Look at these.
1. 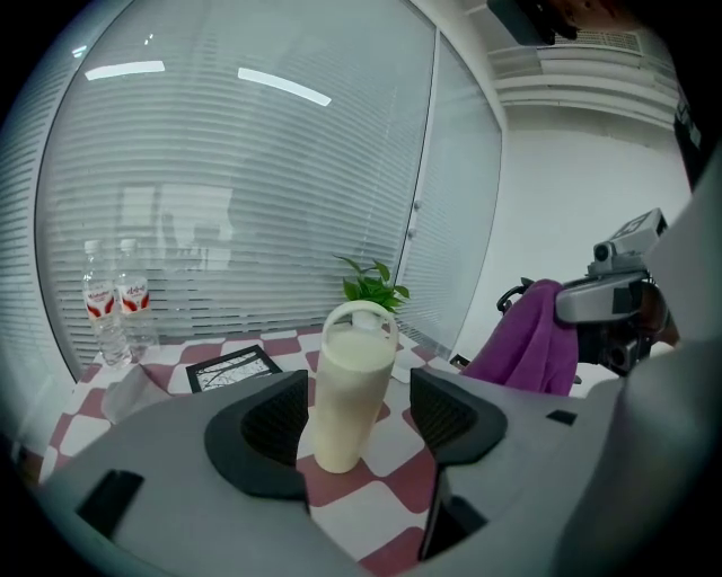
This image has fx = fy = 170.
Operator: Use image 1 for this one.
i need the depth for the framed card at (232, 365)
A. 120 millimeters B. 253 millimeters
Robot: B
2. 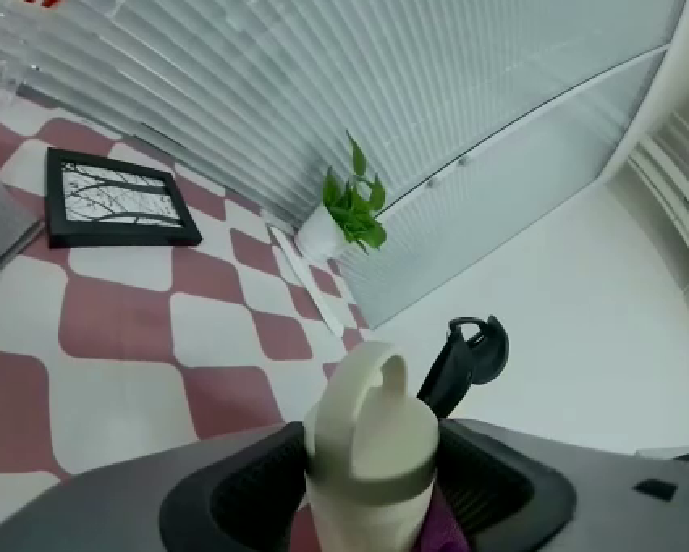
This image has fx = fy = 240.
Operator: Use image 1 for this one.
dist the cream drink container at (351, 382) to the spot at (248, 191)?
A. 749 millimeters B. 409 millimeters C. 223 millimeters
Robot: B
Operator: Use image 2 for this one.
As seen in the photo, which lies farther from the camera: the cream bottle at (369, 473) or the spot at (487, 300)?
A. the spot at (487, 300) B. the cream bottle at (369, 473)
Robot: A
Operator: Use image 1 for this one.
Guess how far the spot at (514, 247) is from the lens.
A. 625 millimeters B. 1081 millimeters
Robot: B
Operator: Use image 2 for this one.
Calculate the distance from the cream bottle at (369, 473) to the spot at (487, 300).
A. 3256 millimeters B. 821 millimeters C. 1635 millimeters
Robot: C
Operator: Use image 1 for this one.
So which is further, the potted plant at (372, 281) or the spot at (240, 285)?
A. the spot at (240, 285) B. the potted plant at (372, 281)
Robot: B
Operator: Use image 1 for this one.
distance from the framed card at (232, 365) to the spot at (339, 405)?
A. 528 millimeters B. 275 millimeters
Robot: B
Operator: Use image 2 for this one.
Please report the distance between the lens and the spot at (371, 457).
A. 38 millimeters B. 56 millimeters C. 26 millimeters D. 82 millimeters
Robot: D
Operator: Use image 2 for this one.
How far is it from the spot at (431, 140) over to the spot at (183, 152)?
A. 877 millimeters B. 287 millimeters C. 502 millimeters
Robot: C
